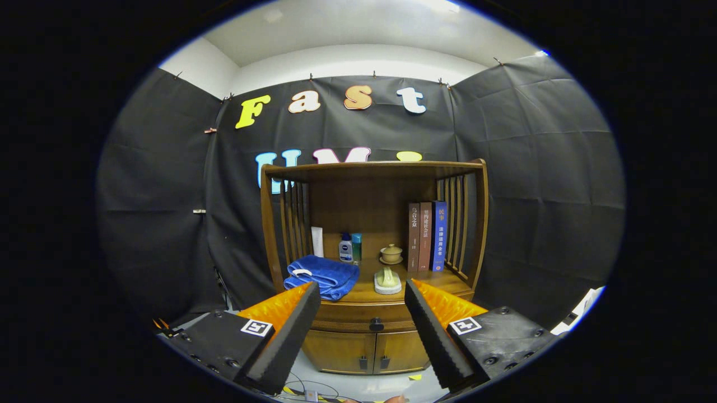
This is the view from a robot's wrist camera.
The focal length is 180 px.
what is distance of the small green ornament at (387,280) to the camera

46.2 cm.

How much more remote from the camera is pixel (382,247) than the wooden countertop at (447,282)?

28.7 cm.

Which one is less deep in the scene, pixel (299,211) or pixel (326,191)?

Pixel (299,211).

